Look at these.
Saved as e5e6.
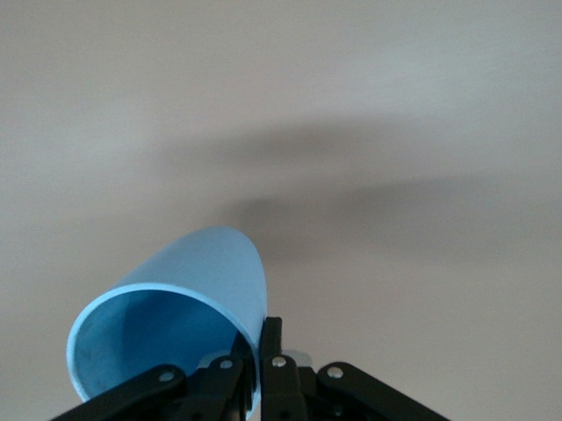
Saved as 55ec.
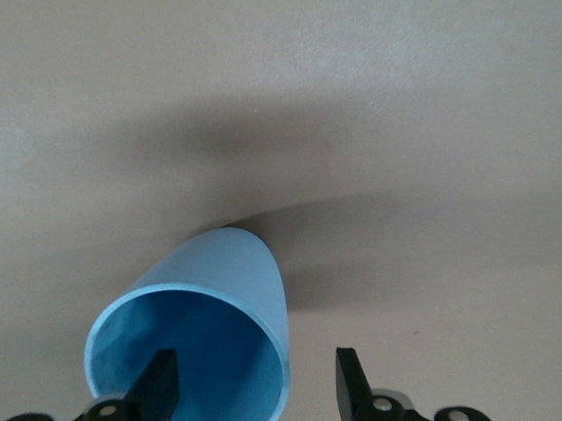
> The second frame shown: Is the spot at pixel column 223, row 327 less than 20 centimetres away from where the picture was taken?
no
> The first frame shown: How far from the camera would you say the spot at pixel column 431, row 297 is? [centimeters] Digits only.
32.3
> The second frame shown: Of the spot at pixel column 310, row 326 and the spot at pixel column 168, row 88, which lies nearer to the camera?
spot at pixel column 168, row 88
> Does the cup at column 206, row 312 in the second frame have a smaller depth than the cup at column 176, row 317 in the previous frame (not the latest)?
no
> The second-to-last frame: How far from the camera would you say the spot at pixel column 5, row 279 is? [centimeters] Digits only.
44.5
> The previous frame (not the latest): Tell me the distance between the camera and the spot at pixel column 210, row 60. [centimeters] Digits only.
31.0
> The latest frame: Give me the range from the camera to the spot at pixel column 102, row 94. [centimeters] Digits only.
23.0
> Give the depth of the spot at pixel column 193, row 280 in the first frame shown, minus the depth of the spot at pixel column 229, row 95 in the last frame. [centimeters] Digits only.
-9.7
